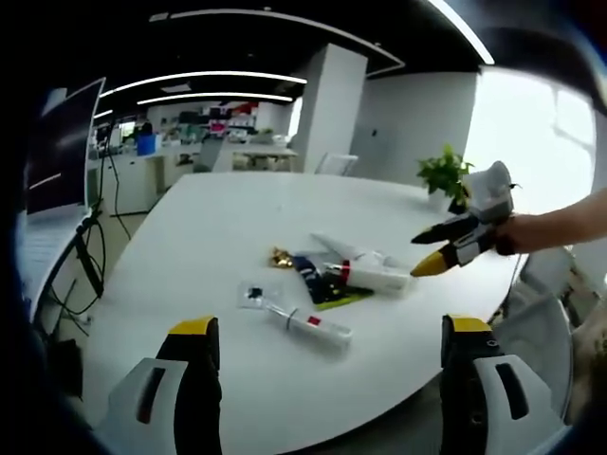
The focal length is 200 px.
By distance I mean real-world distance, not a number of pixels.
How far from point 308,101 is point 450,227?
9.620 feet

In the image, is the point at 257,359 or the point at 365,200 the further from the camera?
the point at 365,200

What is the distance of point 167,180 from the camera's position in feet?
7.16

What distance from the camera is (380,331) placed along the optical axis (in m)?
0.27

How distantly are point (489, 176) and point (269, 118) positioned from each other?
21.218 ft

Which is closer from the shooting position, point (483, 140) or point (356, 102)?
point (483, 140)

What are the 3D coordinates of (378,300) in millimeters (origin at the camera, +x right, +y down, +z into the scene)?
(96, 117, 331)

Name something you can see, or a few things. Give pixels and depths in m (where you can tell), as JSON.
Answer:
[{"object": "white table", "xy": [218, 227], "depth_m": 0.455}, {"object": "potted plant", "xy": [446, 175], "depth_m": 0.908}, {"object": "red-labelled bottle", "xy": [308, 322], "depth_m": 0.236}, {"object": "monitor", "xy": [57, 152]}]

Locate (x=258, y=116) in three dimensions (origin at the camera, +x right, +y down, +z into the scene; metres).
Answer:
(-1.994, -3.564, 5.123)

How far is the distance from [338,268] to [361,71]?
10.389 feet

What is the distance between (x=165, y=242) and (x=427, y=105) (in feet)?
10.30

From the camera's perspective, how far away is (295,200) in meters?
0.72

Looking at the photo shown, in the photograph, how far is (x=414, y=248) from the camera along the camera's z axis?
533 mm

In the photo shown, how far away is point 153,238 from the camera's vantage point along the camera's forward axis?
35.2 centimetres

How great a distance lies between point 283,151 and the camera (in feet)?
8.20

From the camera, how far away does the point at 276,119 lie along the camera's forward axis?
5.40 meters

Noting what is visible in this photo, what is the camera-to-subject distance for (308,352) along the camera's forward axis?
0.735ft

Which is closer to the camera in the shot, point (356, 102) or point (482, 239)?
point (482, 239)
